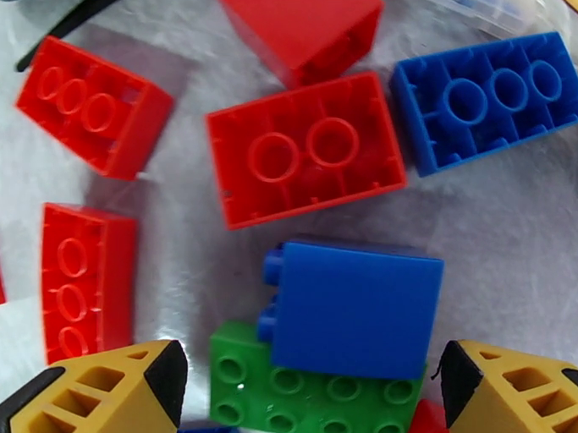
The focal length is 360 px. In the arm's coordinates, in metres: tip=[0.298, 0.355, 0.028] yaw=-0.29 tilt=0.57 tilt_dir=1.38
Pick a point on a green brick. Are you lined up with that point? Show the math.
Green brick: pixel (257, 395)
Spot straight below the gripper: (318, 363)
Error right in the picture ~ -0.017 m
Error up in the picture ~ -0.011 m
Picture right, in the arm's axes = (cos(yaw), sin(yaw)) = (cos(-0.29), sin(-0.29)) = (0.958, -0.286)
Picture up, in the arm's axes = (-sin(yaw), cos(yaw)) = (0.286, 0.958)
Move = error right * picture right + error up * picture up = -0.017 * (0.958, -0.286) + (-0.011) * (0.286, 0.958) = (-0.019, -0.006) m
Goal = tip + move = (0.298, 0.355) + (-0.019, -0.006) = (0.279, 0.349) m
Distance to move = sqrt((-0.019)**2 + (-0.006)**2) = 0.01992 m
Lined up (within 0.02 m)? 0.01992 < 0.02, so yes
